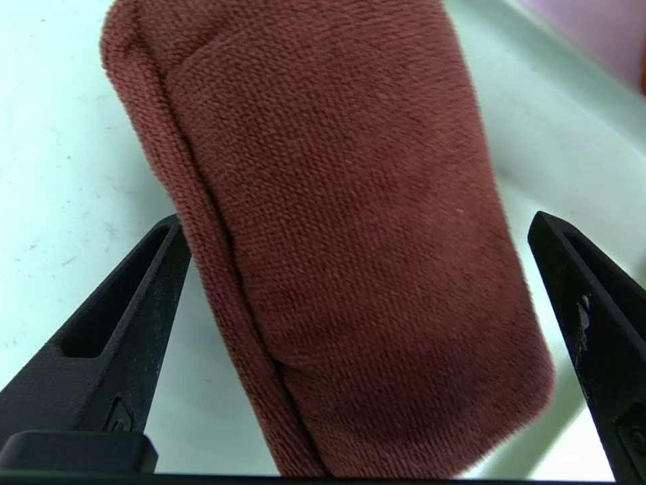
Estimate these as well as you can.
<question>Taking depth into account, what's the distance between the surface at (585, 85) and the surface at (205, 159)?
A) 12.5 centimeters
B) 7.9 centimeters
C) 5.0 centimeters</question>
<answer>A)</answer>
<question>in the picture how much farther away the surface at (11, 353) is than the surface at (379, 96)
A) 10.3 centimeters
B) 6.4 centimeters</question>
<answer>B)</answer>
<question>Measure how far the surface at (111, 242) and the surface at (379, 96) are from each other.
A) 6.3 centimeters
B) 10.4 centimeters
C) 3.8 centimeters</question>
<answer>B)</answer>
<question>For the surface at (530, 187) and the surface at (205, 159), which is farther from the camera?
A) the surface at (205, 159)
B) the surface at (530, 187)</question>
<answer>B)</answer>
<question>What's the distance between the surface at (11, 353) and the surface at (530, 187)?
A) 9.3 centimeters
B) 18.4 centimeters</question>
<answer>B)</answer>
